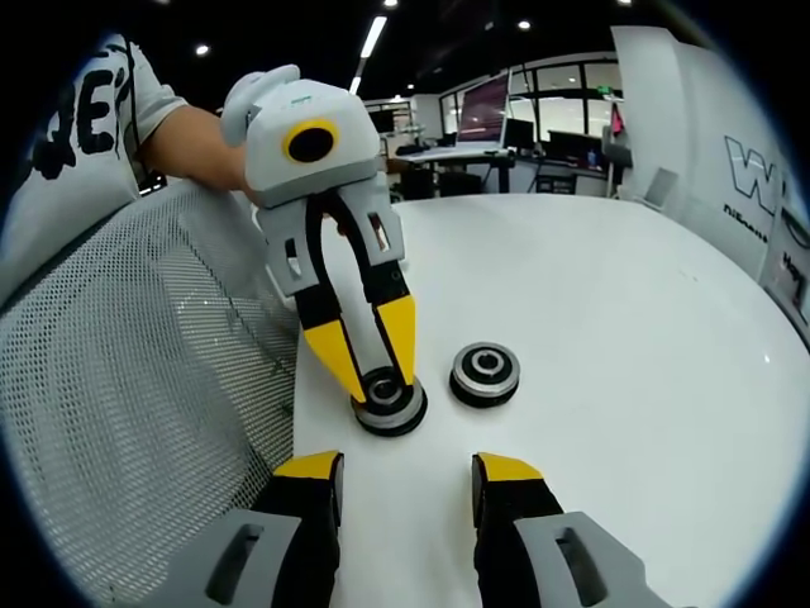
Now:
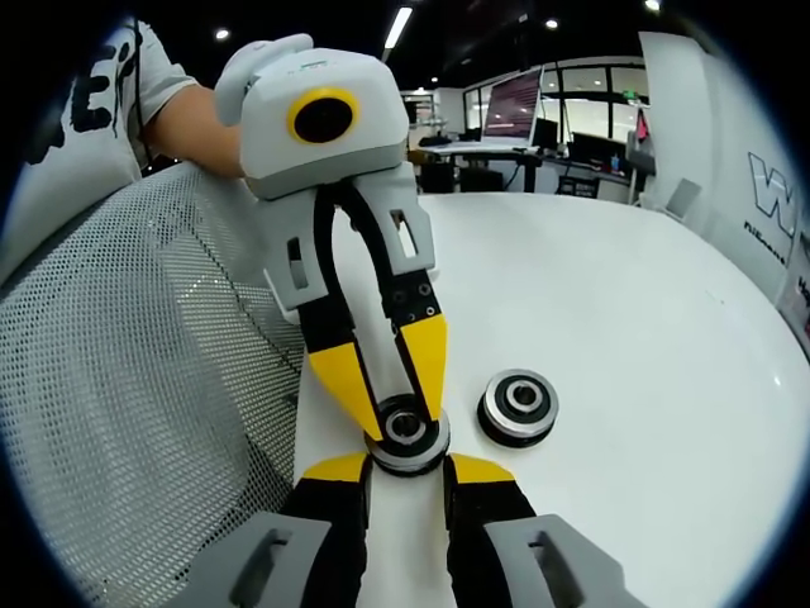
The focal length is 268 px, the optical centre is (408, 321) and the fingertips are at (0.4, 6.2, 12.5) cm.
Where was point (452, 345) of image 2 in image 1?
[420, 319]
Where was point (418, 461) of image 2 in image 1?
[396, 419]
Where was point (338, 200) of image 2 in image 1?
[326, 209]
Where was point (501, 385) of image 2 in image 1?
[468, 355]
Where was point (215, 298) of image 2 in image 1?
[211, 305]
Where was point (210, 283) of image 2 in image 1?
[206, 291]
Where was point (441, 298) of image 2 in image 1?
[409, 282]
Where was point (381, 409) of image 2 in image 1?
[365, 379]
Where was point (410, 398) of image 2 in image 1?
[389, 370]
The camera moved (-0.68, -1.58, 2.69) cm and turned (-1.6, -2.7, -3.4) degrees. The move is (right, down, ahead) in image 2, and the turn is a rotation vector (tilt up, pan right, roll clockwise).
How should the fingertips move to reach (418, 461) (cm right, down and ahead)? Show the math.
In image 1: (396, 419)
Lens distortion: too large to triangulate
Estimated depth ≈ 11.0 cm
Right of the camera ≈ 0.4 cm
Down from the camera ≈ 6.3 cm
From the fingertips = (right, down, depth) − fingertips = (0.4, 6.3, 11.0) − (0.4, 6.2, 12.5) = (0.0, 0.1, -1.5) cm
Would closing now pinch that exact spot? yes
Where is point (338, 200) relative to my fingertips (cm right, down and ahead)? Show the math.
In image 1: (326, 209)
Lens distortion: small
Without the rotation = (326, 209) rotated by (1.6, 2.7, 3.4) degrees = (346, 197)
Parallax in x = 346 − 338 = 8 px, too small to triangulate
Estimated depth ≈ 13.1 cm
Right of the camera ≈ -3.8 cm
Down from the camera ≈ -6.5 cm
From the fingertips = (right, down, depth) − fingertips = (-3.8, -6.5, 13.1) − (0.4, 6.2, 12.5) = (-4.2, -12.7, 0.6) cm
Would closing now pinch that exact spot? no
